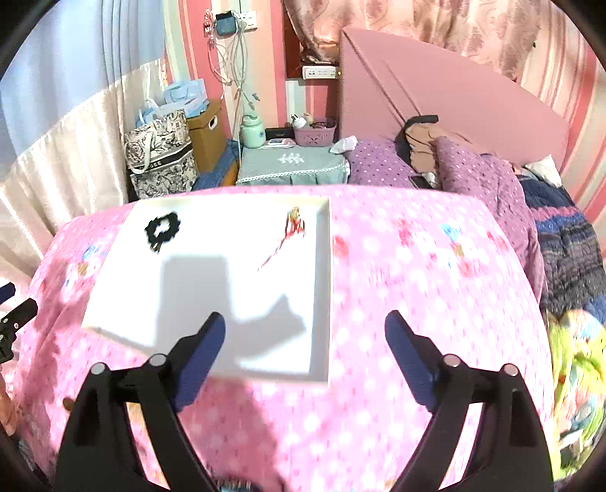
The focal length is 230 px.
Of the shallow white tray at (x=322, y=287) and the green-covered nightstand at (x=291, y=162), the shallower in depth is the shallow white tray.
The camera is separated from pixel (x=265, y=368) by 22.0 cm.
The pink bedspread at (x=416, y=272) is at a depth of 27.1 cm.
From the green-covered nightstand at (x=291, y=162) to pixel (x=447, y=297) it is 83.4 cm.
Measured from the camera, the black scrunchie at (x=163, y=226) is 33.2 cm away.
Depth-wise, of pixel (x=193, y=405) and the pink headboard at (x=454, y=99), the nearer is pixel (x=193, y=405).
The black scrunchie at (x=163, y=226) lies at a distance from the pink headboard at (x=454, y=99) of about 124.4 cm.
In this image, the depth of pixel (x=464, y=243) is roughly 30.4 cm.
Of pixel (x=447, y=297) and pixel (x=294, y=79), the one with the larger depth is pixel (x=294, y=79).
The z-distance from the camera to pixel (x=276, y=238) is 31.7 cm.
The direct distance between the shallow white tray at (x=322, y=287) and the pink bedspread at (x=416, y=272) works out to 12.3 cm.
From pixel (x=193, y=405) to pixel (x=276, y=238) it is 23.8 cm.
